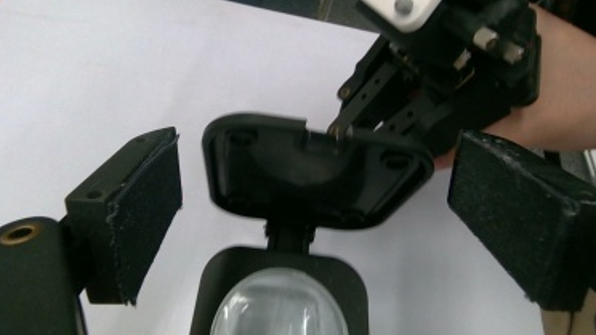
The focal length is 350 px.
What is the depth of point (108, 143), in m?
0.266
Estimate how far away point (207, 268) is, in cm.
15.1
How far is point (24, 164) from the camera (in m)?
0.251
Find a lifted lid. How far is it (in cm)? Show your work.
Pixel: (313, 167)
Edges: (206, 158), (415, 190)
Size in pixels = sqrt((415 - 206)^2 + (190 - 158)^2) = 211 px
Real size: about 6.8 cm
Depth = focal length * real size / size in pixels = 350 * 6.8 / 211 = 11.3 cm
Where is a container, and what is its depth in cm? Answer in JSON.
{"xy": [277, 303], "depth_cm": 14.5}
